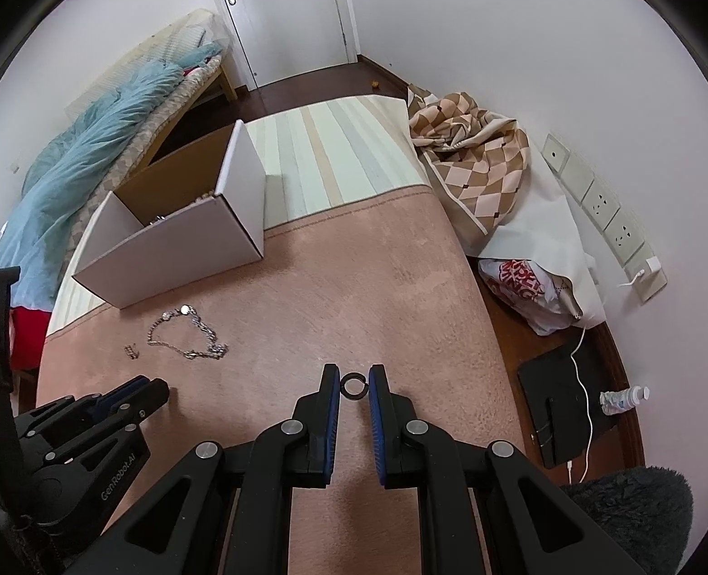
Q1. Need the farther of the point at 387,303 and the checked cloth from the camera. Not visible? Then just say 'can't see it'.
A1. checked cloth

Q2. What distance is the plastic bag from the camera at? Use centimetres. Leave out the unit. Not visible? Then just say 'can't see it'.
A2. 45.9

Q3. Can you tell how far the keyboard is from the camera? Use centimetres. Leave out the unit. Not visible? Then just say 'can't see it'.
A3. can't see it

